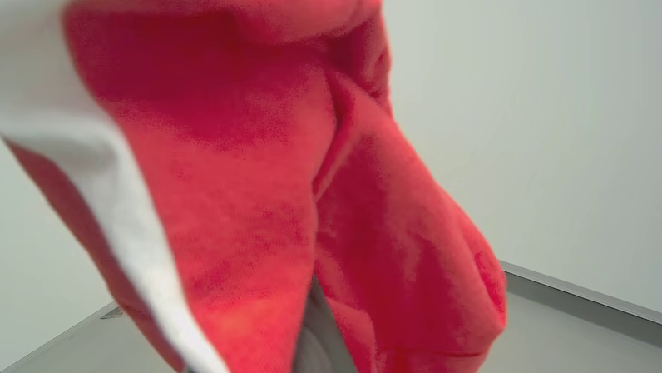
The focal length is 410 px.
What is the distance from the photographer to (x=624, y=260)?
687 millimetres

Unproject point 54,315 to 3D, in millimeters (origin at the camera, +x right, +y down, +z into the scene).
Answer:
(-500, 236, 655)

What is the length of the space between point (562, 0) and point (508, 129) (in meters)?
0.188

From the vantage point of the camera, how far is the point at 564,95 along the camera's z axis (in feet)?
2.120

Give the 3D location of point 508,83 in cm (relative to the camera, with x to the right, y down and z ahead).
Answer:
(26.2, -15.3, 68.0)

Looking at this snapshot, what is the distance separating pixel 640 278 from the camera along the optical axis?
68.4cm

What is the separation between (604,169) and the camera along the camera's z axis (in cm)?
65.6

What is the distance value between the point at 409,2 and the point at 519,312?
0.571 m

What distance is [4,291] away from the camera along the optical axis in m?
0.572

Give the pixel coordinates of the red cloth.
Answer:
(223, 161)

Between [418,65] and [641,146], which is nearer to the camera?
[641,146]

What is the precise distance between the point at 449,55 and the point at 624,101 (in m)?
0.240

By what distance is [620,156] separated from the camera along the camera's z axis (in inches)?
25.13

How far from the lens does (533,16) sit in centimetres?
62.9

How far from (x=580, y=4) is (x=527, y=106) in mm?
145

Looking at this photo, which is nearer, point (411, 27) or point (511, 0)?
point (511, 0)

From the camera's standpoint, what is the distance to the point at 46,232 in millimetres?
607
